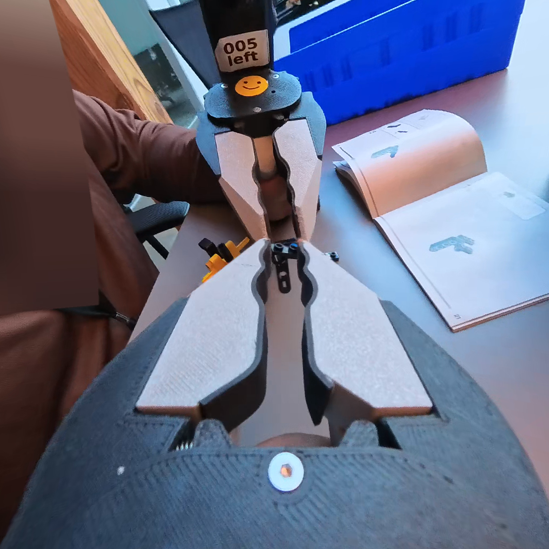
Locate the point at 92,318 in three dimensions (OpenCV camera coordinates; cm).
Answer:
(-19.1, 4.6, 31.8)

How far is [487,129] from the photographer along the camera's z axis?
0.906 ft

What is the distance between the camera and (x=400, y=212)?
0.244m

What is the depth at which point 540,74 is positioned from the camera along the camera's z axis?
0.302 m

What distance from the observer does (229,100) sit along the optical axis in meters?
0.219

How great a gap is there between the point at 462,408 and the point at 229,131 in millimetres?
210

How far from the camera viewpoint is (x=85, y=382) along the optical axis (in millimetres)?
295

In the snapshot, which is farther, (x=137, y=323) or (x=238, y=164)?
(x=137, y=323)

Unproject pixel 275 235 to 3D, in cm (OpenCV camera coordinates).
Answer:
(0.2, -3.9, 29.5)

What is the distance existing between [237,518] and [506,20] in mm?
473

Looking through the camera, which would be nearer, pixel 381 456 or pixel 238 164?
pixel 381 456

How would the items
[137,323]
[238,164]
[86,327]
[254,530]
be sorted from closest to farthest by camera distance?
[254,530] → [238,164] → [137,323] → [86,327]

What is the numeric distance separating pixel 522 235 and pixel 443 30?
0.277 meters

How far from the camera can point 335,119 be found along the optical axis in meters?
0.411

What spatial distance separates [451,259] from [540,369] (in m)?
0.081

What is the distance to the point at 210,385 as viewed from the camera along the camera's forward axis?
6.9cm

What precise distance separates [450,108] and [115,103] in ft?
2.976

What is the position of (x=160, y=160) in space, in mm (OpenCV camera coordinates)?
(-152, -152, 395)

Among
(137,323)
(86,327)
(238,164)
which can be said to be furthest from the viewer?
(86,327)

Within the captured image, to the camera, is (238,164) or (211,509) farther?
(238,164)

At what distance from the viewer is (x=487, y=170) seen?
24.0cm

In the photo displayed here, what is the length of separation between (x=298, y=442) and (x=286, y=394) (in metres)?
0.028

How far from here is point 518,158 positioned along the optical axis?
235mm
